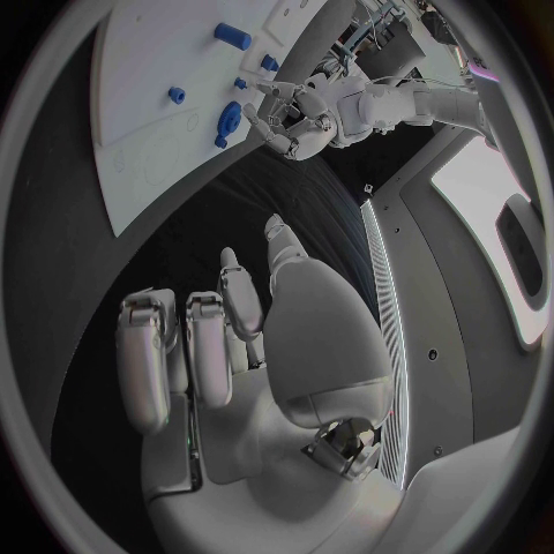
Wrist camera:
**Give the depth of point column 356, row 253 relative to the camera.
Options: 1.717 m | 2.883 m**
1.717 m

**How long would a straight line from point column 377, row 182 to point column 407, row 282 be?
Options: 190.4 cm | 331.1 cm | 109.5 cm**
190.4 cm

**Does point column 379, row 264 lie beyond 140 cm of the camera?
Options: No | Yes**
Yes

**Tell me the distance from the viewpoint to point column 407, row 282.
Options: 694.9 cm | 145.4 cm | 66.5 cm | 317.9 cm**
145.4 cm

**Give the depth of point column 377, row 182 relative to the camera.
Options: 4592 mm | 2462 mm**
2462 mm

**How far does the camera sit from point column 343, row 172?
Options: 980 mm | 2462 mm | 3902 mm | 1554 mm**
2462 mm

